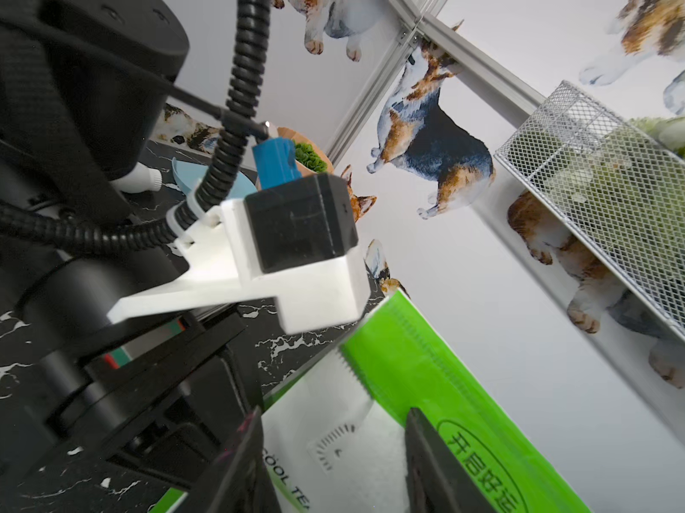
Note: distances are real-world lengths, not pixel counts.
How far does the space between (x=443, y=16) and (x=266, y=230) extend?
74.9cm

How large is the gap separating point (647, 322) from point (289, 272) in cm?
53.0

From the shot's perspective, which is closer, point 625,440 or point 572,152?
point 572,152

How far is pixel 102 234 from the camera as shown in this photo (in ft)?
0.363

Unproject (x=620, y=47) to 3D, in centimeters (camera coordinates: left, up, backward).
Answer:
(-40.7, 28.6, -43.5)

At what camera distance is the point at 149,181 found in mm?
398

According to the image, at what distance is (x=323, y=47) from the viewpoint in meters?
0.592

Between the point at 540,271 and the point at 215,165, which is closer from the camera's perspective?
the point at 215,165

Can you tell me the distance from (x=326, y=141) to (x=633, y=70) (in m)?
0.576

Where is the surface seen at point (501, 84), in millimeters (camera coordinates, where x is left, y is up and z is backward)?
(-278, 281, -514)

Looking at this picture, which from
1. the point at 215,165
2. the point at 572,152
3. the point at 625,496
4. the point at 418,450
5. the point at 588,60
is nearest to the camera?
the point at 418,450

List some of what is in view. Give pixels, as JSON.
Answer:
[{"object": "white printed panel", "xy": [364, 444]}]

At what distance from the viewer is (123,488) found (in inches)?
8.43

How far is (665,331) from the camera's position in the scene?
1.254 ft

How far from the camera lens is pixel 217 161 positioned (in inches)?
3.70

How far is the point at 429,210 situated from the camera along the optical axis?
2.026ft

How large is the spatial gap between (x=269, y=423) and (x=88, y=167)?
10.2cm

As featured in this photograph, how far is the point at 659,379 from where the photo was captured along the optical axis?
1.260 feet
